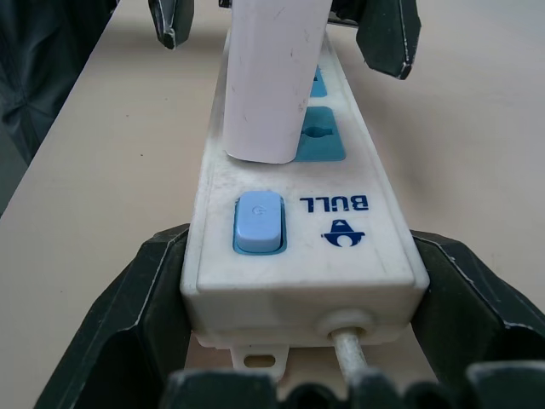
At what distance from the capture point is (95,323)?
0.194 ft

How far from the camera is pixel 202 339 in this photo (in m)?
0.08

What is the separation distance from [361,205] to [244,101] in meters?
0.04

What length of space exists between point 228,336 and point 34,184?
0.12 m

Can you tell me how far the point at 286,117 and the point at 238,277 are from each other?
0.04 m

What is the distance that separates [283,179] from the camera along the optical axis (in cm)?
9.2

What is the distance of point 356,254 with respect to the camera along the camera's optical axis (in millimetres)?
76

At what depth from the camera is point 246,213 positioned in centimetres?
8.0

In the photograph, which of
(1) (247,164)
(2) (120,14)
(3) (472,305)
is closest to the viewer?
(3) (472,305)

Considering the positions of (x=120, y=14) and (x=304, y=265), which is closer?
(x=304, y=265)

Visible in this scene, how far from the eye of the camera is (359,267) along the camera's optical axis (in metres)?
0.07

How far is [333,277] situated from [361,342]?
0.085 feet

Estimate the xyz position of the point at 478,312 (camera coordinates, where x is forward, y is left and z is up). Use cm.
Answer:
(6.2, -3.9, -2.0)

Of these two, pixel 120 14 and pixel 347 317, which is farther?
pixel 120 14

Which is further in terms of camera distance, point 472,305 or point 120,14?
point 120,14

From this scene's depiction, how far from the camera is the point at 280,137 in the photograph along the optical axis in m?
0.09

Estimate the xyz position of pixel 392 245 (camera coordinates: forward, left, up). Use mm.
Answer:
(78, -29, -10)

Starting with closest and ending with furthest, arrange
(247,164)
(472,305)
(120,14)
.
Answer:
(472,305) < (247,164) < (120,14)

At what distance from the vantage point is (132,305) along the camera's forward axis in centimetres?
6.1

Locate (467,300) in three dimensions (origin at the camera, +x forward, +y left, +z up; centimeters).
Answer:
(6.4, -3.8, -1.9)

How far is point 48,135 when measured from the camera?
16.6cm

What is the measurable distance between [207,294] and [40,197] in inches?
4.16
